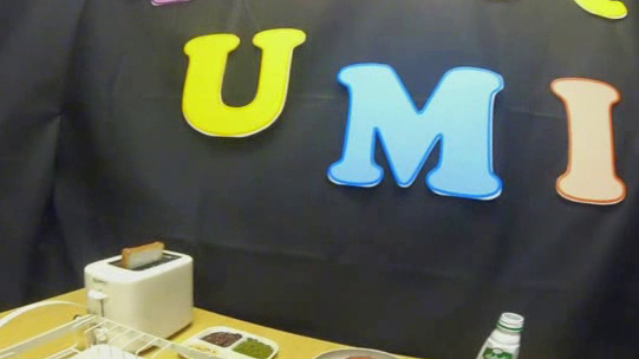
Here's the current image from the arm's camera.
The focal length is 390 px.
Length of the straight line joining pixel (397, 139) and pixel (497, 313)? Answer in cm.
roughly 44.2 centimetres

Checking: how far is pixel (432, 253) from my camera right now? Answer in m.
roughly 0.716 metres

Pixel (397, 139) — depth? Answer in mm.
roughly 762 millimetres

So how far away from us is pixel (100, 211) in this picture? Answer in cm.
roughly 91.1 centimetres

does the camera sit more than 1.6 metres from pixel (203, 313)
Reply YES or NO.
NO

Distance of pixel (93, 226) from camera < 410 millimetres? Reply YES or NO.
NO

